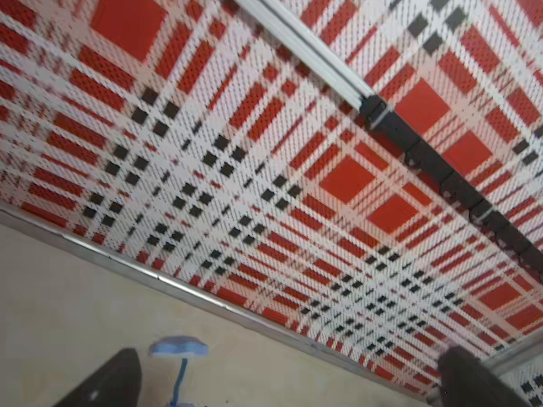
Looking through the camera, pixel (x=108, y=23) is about 0.37 metres away.
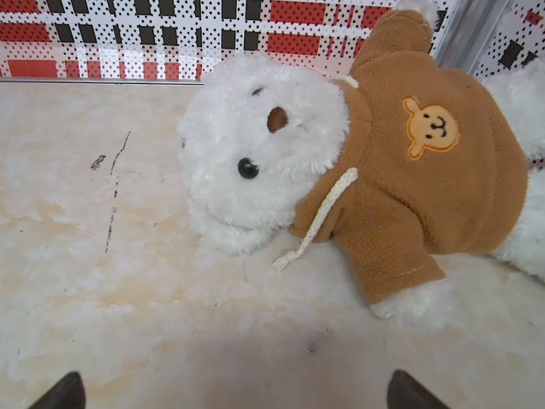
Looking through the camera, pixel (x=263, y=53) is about 0.44 metres away.
